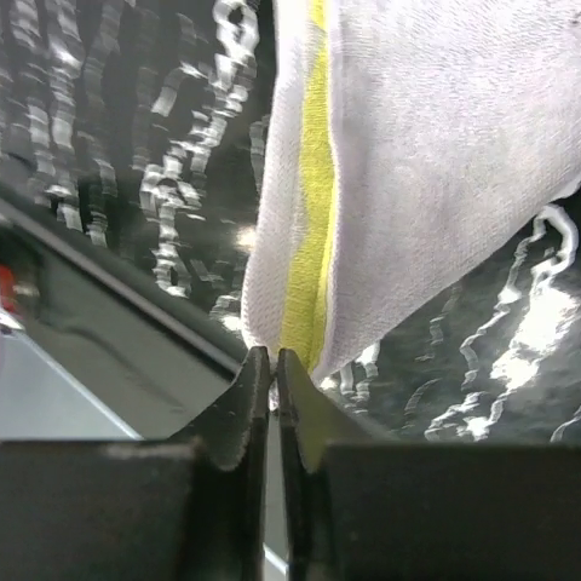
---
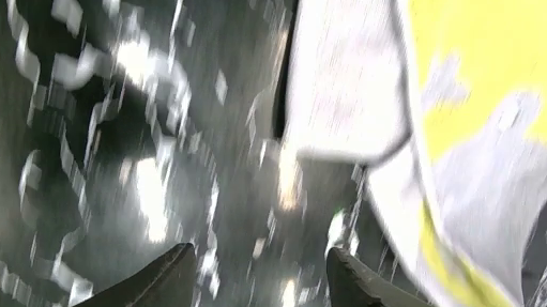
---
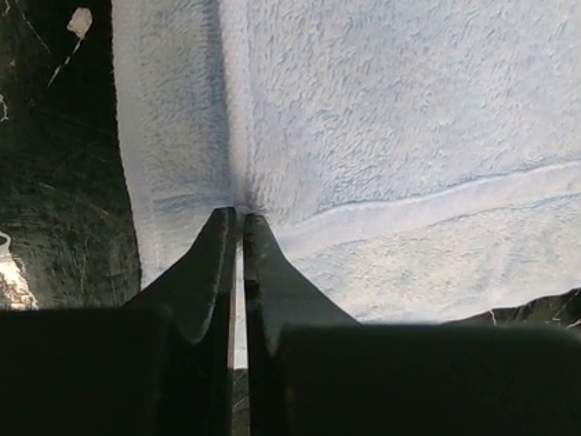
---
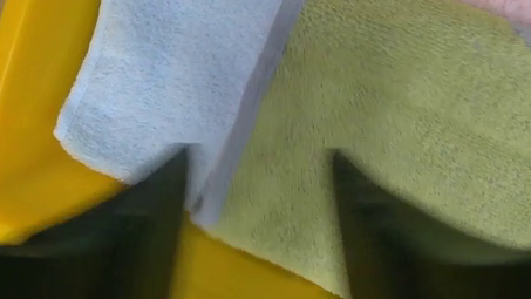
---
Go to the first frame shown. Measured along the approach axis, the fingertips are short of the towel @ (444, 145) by 0.090 m.
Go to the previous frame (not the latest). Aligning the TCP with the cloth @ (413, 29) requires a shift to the right.
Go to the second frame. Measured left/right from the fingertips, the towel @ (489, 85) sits 0.140 m to the right.
